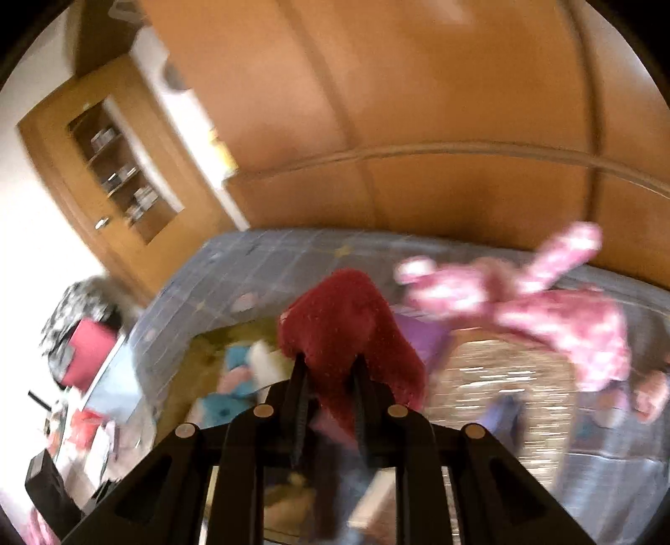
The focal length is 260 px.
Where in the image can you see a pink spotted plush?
(557, 310)

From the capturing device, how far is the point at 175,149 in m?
1.451

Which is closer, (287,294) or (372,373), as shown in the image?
(372,373)

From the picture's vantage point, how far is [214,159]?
4.869 ft

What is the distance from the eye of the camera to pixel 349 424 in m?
0.109

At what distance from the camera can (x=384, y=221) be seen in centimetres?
48.3

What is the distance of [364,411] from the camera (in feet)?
0.257

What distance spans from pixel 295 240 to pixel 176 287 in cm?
46.4

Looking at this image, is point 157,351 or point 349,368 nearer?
point 349,368

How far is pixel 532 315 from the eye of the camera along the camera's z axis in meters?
0.148

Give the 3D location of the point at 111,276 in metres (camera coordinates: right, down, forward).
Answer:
(-1.491, -0.109, 1.297)

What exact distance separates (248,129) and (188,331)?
481 millimetres

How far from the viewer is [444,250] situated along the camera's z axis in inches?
14.70

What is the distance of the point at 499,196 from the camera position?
0.300 m

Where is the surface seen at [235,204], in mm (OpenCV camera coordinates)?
(-300, -283, 758)

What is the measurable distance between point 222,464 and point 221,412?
0.847 ft

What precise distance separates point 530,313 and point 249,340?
382 millimetres

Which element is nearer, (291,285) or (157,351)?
(291,285)
